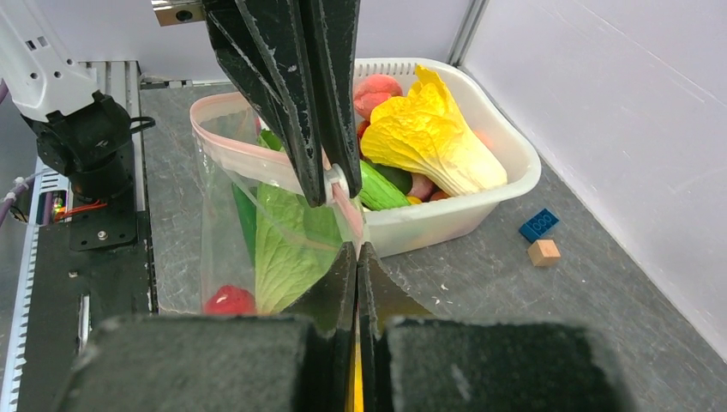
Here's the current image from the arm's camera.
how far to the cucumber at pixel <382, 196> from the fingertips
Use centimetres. 30.5 cm
